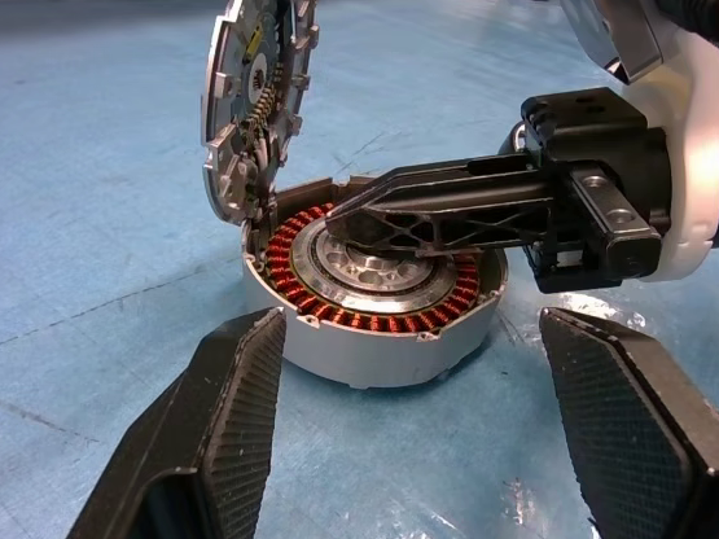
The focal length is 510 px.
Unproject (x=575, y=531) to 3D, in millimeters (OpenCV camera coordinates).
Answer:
(59, 72, 134)

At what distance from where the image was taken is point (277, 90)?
18.1cm

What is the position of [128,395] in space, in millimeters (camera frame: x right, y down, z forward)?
(-70, 39, 155)

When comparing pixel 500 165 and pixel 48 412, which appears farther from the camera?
pixel 500 165

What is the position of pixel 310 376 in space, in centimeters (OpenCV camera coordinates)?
(-1.6, 3.6, 16.9)

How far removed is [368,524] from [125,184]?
0.202m

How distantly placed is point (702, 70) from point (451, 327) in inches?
3.72

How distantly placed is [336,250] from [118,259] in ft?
0.305

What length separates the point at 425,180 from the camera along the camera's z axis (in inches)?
6.55

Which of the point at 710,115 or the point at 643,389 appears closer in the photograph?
the point at 643,389

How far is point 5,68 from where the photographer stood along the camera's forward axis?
36.0 cm

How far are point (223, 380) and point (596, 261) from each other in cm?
13.1

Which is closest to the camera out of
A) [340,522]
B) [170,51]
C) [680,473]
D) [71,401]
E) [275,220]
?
[680,473]

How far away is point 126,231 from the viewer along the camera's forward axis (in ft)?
0.728

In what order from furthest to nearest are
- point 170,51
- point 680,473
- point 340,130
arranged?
point 170,51
point 340,130
point 680,473

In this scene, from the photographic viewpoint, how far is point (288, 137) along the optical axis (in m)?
0.198

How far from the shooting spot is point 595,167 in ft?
0.463

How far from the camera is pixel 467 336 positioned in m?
0.163

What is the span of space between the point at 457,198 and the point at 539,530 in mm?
96

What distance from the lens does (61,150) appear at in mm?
274

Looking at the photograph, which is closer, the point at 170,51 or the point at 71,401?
the point at 71,401

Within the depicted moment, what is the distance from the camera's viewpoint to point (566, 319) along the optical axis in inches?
4.00

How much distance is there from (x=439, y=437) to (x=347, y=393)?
3.2 centimetres
